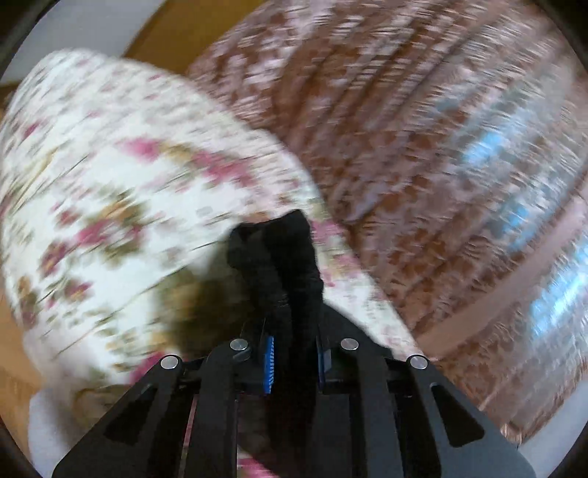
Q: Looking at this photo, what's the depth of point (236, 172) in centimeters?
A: 37.1 cm.
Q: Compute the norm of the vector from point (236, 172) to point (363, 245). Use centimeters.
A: 38.0 cm.
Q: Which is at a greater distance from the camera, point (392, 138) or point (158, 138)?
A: Point (392, 138).
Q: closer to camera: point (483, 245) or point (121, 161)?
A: Point (121, 161).
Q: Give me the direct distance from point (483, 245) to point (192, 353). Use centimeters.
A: 66.1 cm.
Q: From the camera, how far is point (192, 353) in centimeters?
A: 14.2 cm.
